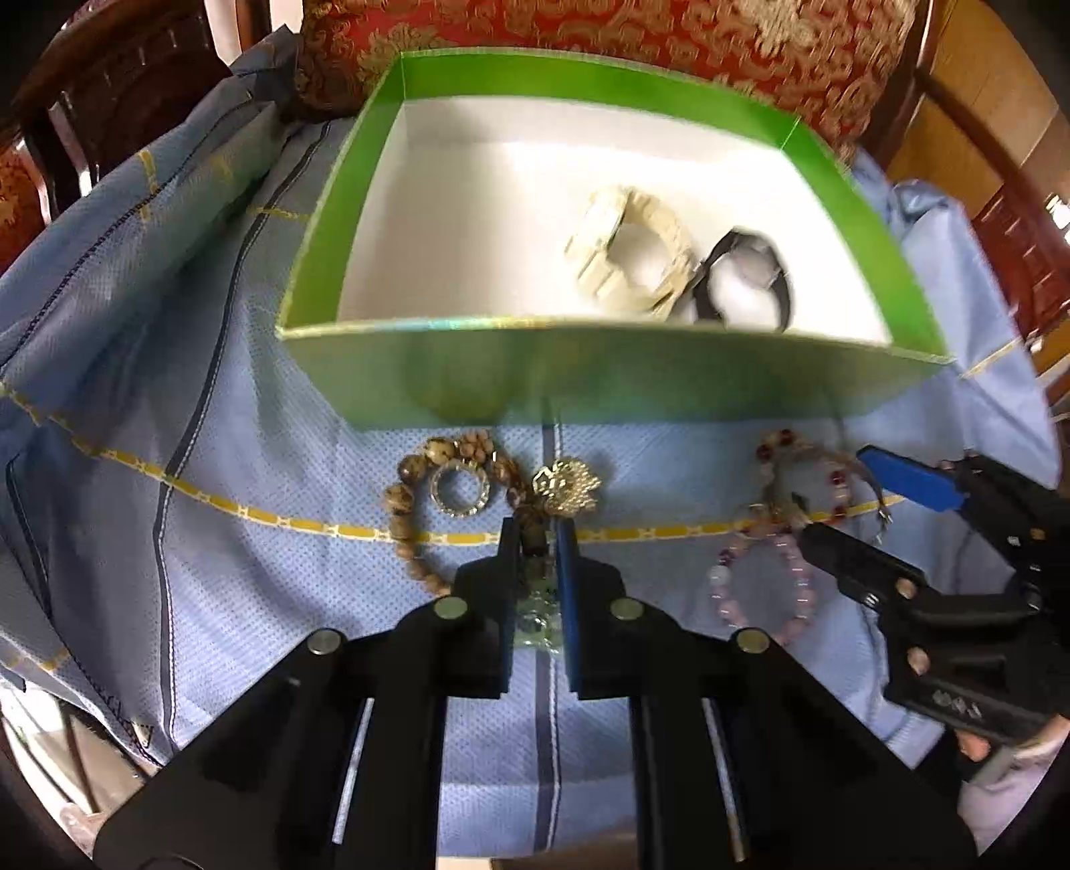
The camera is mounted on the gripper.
(1) If the white watch @ (614,207) and the gold brooch @ (566,484) were each packed in a box cut exactly to size, which box would the white watch @ (614,207) go into, the smaller box or the bigger box?
Solution: the bigger box
(2) If you rescaled a life-size picture of the gold brooch @ (566,484) to the real size of the white watch @ (614,207), would it get bigger?
Solution: yes
